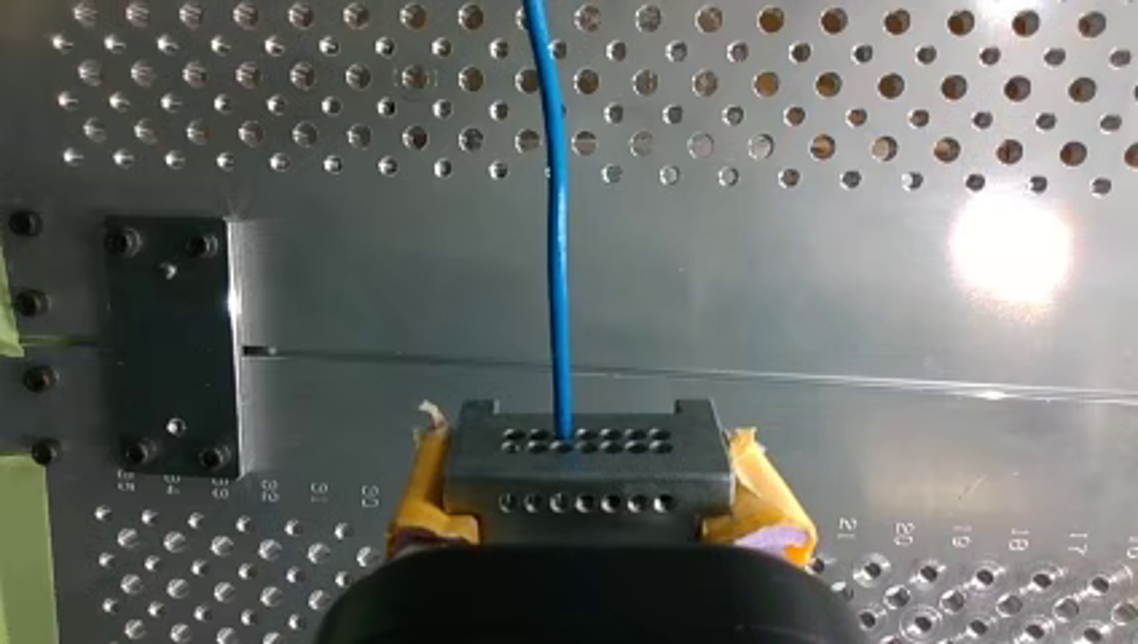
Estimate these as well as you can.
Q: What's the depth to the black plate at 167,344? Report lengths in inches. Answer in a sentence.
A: From the lens, the black plate at 167,344 is about 12.0 inches away.
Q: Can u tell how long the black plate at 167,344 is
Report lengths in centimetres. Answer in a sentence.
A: The actual length of the black plate at 167,344 is close to 9.8 centimetres.
